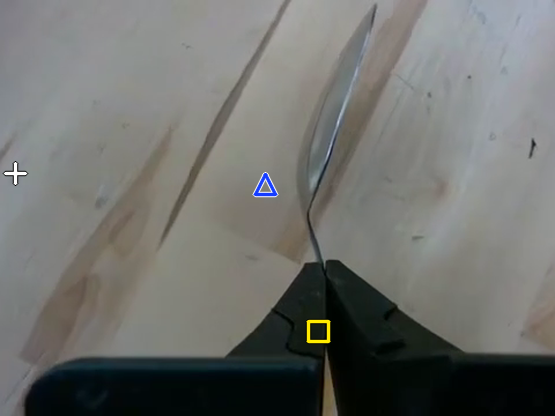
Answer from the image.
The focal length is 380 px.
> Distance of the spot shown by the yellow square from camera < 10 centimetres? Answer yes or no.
yes
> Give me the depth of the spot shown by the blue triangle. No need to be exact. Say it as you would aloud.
thirteen centimetres
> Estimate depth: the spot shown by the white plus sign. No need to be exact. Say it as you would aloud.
twelve centimetres
